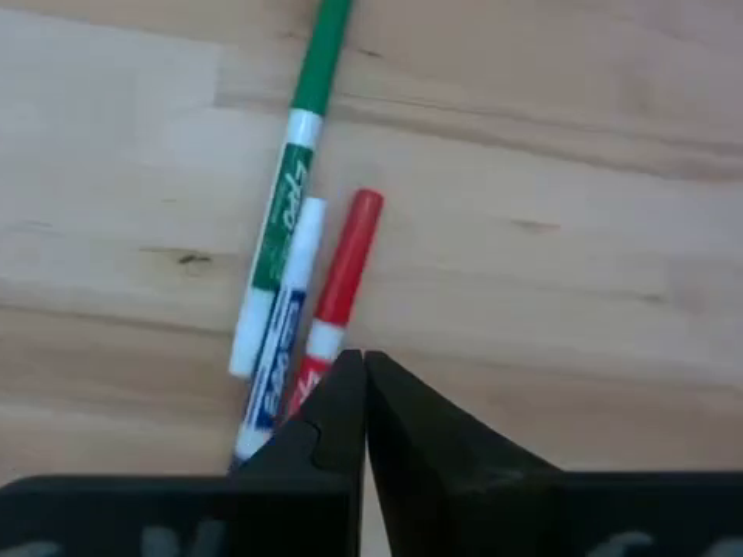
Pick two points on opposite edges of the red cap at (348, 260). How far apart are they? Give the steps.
Real size ≈ 4.6 cm
Edges: (330, 323), (369, 191)
Apparent size = √((369 − 330)² + (323 − 191)²) = 138 px
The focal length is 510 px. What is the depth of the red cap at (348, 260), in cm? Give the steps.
Distance from the camera = focal length × real size ÷ apparent size = 510 × 4.6 ÷ 138 = 17.0 cm
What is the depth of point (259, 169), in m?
0.173
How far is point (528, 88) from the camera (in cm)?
17.8
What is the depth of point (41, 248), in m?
0.170
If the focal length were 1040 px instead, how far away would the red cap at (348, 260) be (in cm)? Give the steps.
Distance from the camera = focal length × real size ÷ apparent size = 1040 × 4.6 ÷ 138 = 34.7 cm
